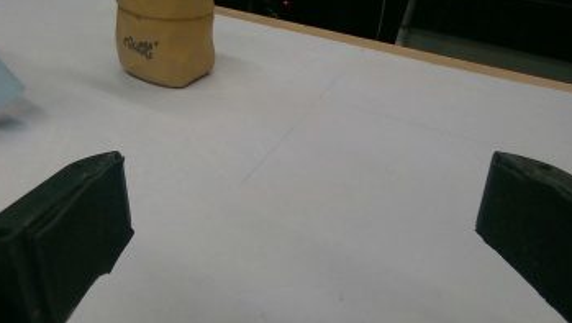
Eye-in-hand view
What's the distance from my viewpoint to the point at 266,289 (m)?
~0.160 meters
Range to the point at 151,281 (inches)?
~6.2 inches
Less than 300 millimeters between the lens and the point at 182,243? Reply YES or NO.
YES
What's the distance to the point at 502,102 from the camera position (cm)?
~33.4 centimeters
